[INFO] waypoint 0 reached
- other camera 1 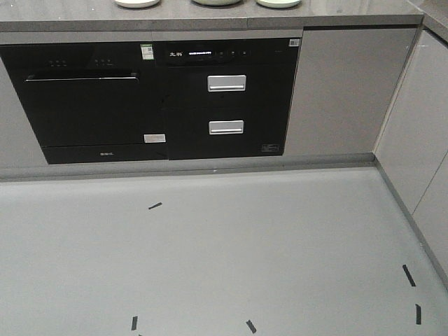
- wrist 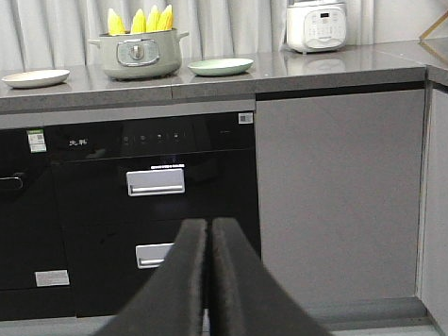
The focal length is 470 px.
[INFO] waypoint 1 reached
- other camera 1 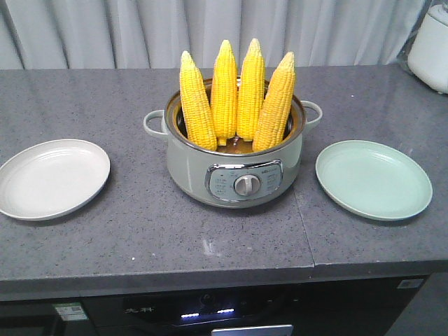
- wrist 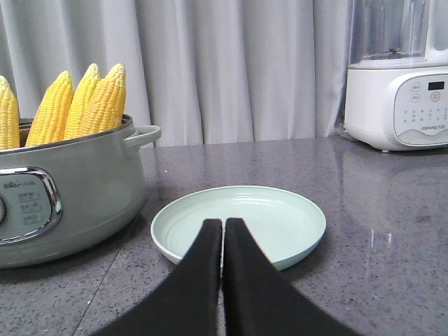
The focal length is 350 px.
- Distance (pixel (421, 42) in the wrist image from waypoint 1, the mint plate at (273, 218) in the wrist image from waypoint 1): 50 cm
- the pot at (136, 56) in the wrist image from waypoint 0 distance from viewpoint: 129 cm
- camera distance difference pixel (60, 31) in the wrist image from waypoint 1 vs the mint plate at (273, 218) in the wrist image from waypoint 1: 36 cm
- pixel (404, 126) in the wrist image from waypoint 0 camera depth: 131 cm
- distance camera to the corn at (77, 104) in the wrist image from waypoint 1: 49 cm
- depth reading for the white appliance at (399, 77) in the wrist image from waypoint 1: 63 cm
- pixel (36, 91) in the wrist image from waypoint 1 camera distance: 84 cm
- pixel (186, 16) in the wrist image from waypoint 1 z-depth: 78 cm
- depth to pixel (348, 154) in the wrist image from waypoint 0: 133 cm
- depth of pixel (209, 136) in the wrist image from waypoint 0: 131 cm
